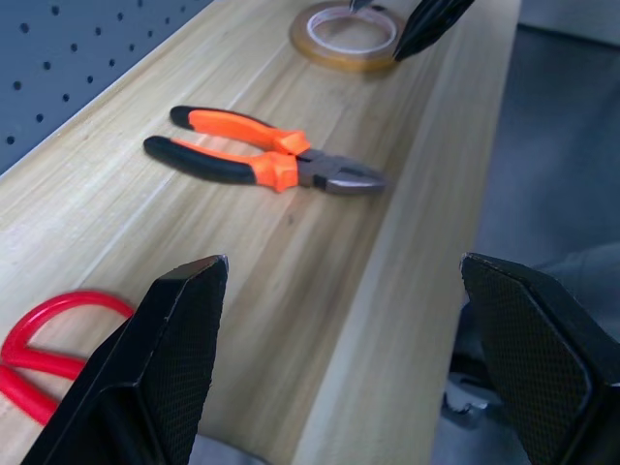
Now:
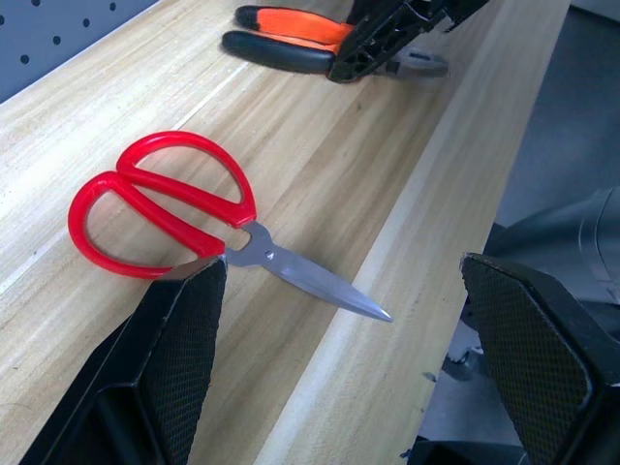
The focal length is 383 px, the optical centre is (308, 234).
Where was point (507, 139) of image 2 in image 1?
[459, 236]
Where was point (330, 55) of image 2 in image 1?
[252, 168]
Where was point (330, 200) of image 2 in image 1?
[261, 352]
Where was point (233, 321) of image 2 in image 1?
out of view
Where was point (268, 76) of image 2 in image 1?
[191, 192]
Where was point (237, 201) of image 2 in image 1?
hidden
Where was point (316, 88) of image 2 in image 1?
[241, 204]
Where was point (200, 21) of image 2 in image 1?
[112, 138]
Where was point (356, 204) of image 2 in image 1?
[291, 354]
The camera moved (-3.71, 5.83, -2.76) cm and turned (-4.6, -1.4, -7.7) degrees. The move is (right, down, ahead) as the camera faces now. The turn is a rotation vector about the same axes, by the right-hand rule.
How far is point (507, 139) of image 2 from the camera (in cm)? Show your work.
Match in image 1: (459, 236)
Lens distortion: small
Corrected for the turn = (459, 236) rotated by (4.6, 1.4, 7.7) degrees = (470, 226)
Parallax in y = 226 - 139 = 87 px
Pixels from centre = 226 - 234 = -8 px
Depth = (focal length * move down - pixels from centre * move ahead) / parallax = (383 * 5.83 - (-8) * (-2.76)) / 87 = (2232.89 - 22.08) / 87 = 2210.81 / 87 = 25.4 cm
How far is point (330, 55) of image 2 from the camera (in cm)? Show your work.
Match in image 1: (252, 168)
Lens distortion: small
Corrected for the turn = (252, 168) rotated by (4.6, 1.4, 7.7) degrees = (272, 130)
Parallax in y = 130 - 55 = 75 px
Pixels from centre = 130 - 234 = -104 px
Depth = (focal length * move down - pixels from centre * move ahead) / parallax = (383 * 5.83 - (-104) * (-2.76)) / 75 = (2232.89 - 287.04) / 75 = 1945.85 / 75 = 25.9 cm
